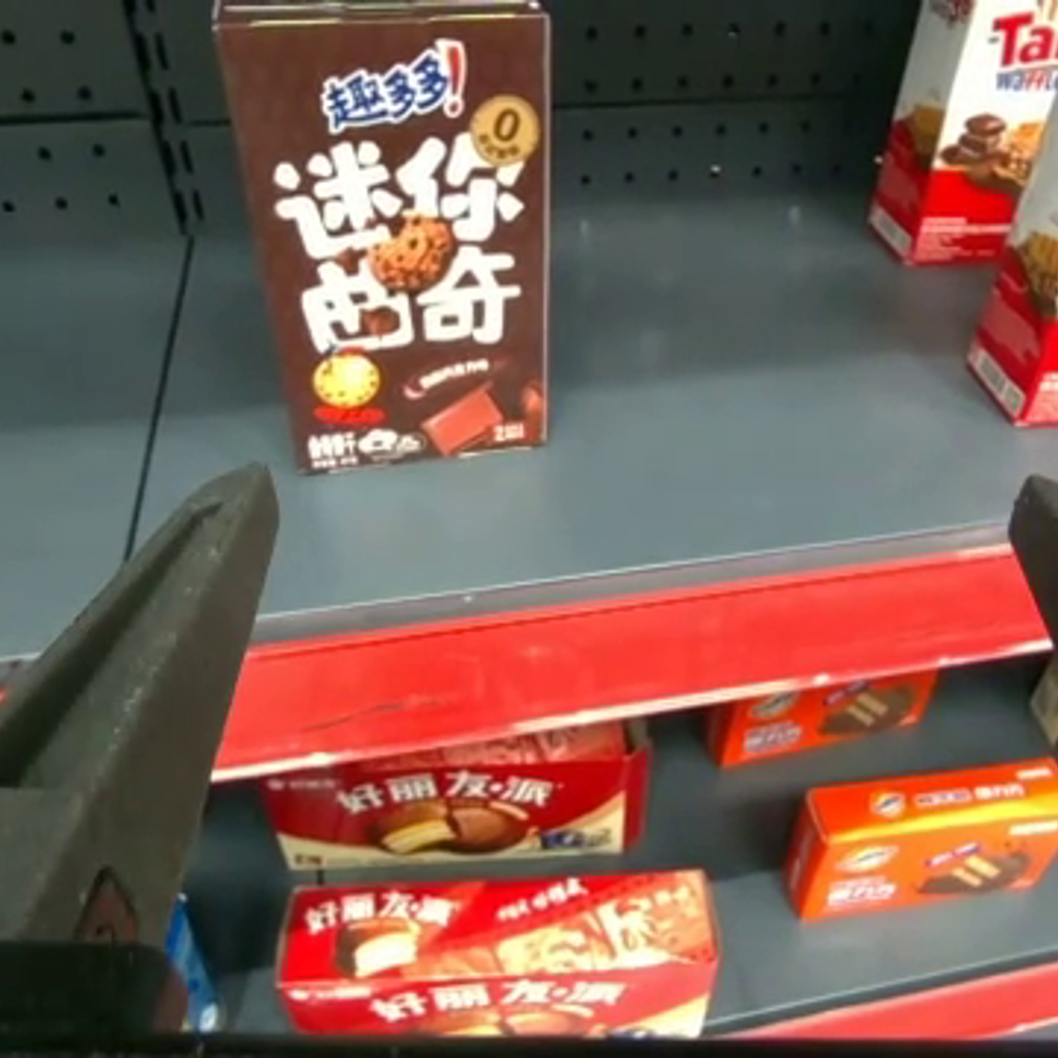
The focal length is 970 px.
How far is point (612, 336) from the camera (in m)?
0.365
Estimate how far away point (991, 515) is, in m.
0.283
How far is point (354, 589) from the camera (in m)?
0.261
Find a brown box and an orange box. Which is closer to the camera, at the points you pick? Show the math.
Brown box: at (383, 221), depth: about 25.8 cm
Orange box: at (933, 833), depth: about 51.2 cm
Compare the depths: 25.8 < 51.2
Closer to the camera: brown box
